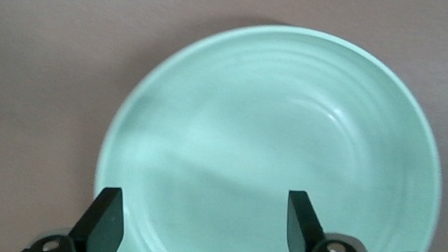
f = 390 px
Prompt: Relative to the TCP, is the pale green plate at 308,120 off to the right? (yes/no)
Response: yes

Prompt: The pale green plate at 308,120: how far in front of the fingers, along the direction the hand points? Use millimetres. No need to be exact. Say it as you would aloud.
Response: eighty-four millimetres

